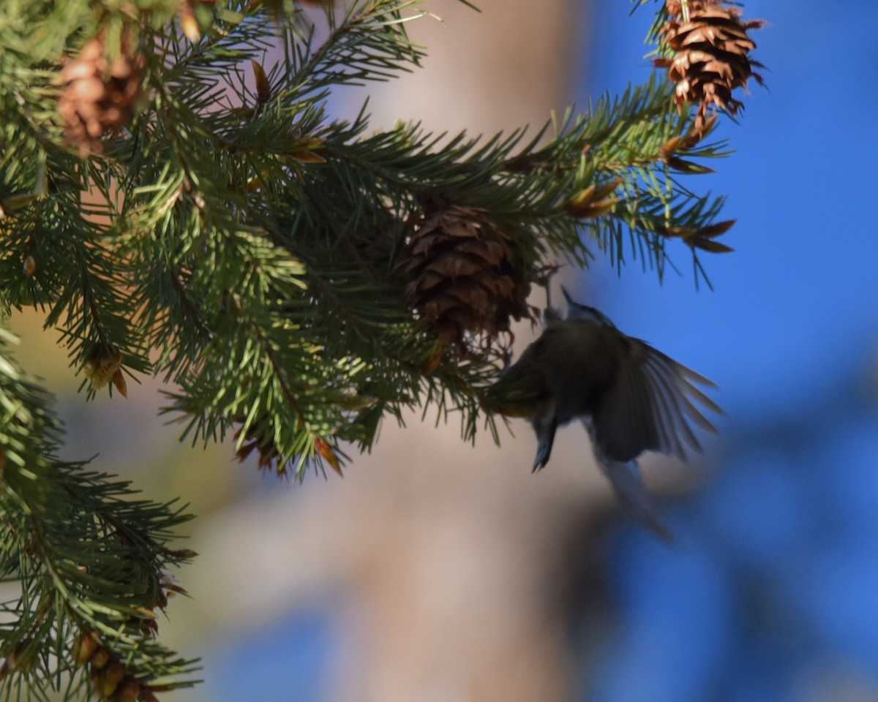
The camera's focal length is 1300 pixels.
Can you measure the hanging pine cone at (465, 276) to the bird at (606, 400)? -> 6.7 in
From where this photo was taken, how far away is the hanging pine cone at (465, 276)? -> 19.6 in
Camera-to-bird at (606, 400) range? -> 25.3 in
